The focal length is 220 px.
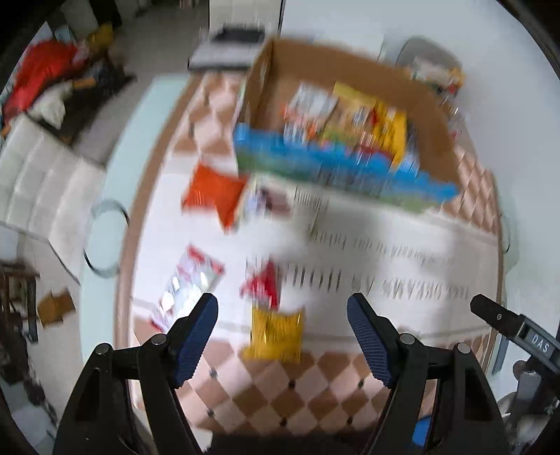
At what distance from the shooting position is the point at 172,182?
30.0 cm

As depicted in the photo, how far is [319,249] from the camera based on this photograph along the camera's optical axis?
1.017ft

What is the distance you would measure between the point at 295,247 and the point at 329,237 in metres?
0.053

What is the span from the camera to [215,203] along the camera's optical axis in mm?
288

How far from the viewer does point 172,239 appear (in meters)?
0.289

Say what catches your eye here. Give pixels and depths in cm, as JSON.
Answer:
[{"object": "yellow pack", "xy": [276, 332], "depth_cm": 27.5}, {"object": "table", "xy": [280, 391], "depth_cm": 26.9}, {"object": "orange pack", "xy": [213, 190], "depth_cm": 28.9}, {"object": "cardboard box", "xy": [350, 70], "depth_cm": 29.1}, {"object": "silver-and-red pack", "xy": [189, 284], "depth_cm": 28.2}, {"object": "small red pack", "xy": [263, 284], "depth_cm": 29.1}]

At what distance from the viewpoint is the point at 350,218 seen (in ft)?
1.056

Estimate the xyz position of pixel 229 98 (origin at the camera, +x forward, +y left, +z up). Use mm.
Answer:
(335, 96, 260)

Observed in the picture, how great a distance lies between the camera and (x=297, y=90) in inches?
13.33

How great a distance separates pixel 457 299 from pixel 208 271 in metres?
0.475

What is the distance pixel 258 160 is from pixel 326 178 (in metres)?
0.093

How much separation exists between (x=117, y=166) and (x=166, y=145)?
0.355ft

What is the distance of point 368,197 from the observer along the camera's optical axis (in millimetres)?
323

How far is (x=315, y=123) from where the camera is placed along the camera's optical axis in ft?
1.025

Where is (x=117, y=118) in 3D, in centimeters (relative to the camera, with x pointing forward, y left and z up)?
(96.2, 110.4, 80.4)
